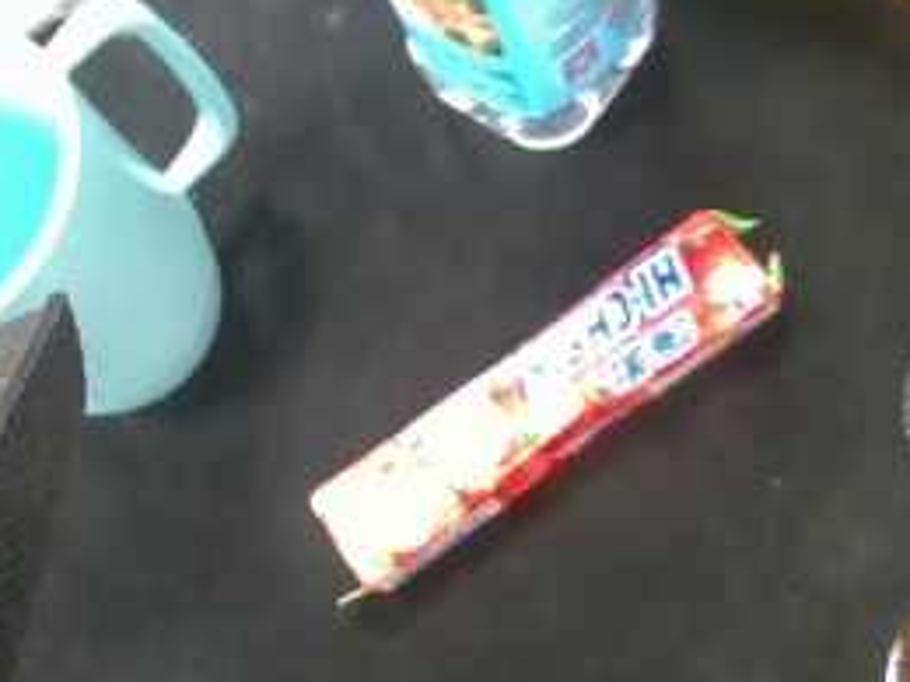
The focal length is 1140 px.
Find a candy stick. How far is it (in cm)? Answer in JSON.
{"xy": [547, 400], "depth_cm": 28.4}
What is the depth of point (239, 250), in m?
0.338
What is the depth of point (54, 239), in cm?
24.2
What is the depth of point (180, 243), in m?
0.303
